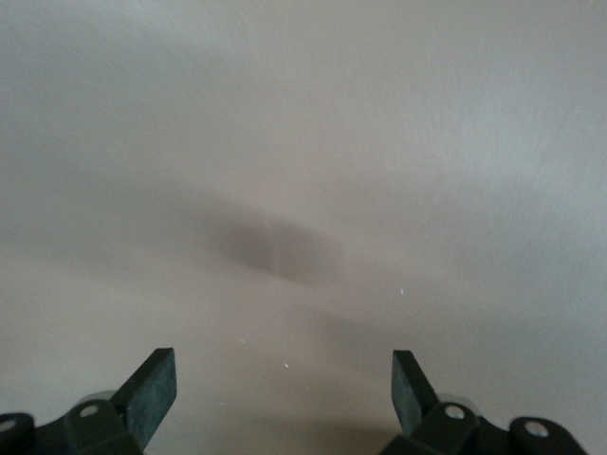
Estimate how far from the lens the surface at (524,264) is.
226 millimeters, roughly.

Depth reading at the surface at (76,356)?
Estimated at 258 millimeters.

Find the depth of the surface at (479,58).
191 millimeters, roughly.

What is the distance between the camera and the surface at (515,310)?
The depth is 236 millimeters.

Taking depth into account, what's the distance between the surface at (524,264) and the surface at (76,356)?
That's roughly 308 millimeters.

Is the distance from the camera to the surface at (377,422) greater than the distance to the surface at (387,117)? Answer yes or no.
Yes.

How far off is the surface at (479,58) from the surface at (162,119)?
approx 174 millimeters

